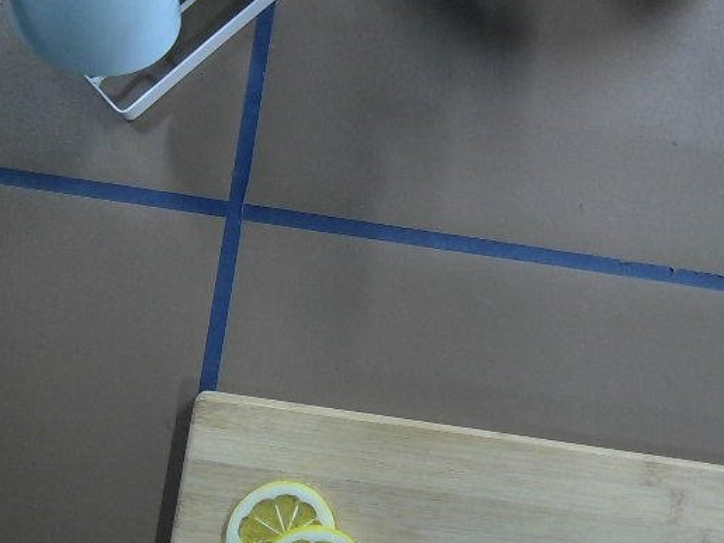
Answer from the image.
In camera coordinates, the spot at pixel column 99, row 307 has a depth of 37 centimetres.
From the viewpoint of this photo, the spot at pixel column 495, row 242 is 39 centimetres away.
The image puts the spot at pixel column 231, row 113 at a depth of 39 centimetres.
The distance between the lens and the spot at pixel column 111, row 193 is 38 centimetres.
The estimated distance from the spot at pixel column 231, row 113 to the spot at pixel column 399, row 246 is 13 centimetres.
